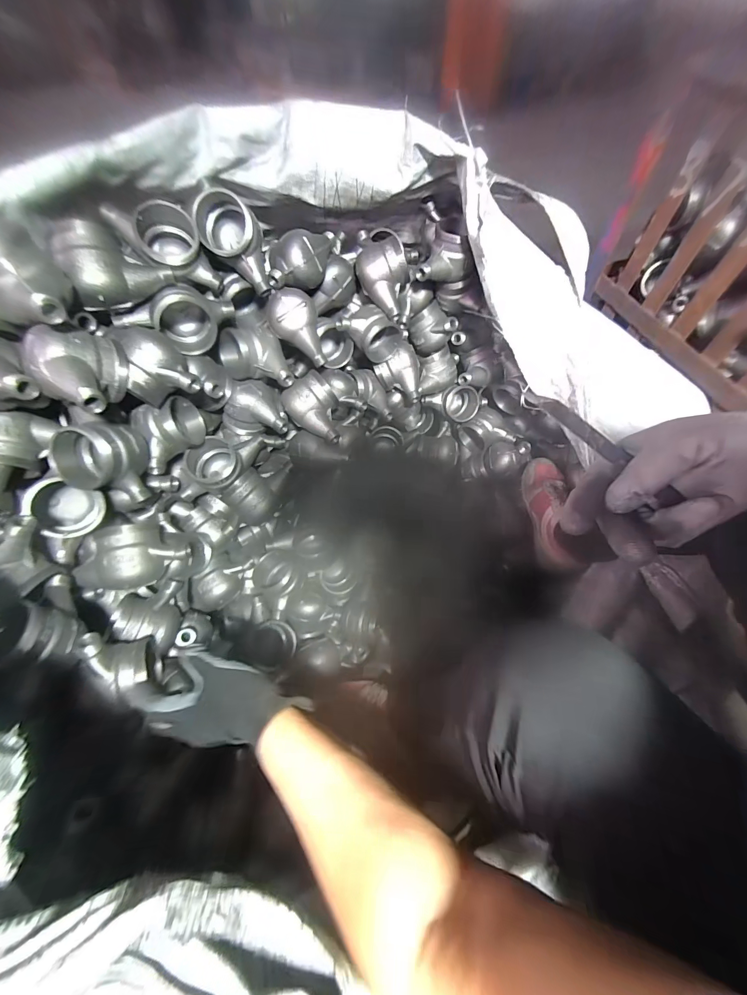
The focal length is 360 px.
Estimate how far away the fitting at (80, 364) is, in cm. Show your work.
Opposite edges: (21, 364), (127, 364)
Actual size ≈ 12.7 cm
Size in pixels = 127 - 21 = 106 px
Depth = focal length · actual size / size in pixels = 360 · 12.7 / 106 = 43.1 cm
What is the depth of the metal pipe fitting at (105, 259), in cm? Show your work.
Opposite edges: (51, 224), (156, 292)
Actual size ≈ 16.2 cm
Size in pixels = √((156 - 51)² + (292 - 224)²) = 125 px
Depth = focal length · actual size / size in pixels = 360 · 16.2 / 125 = 46.7 cm
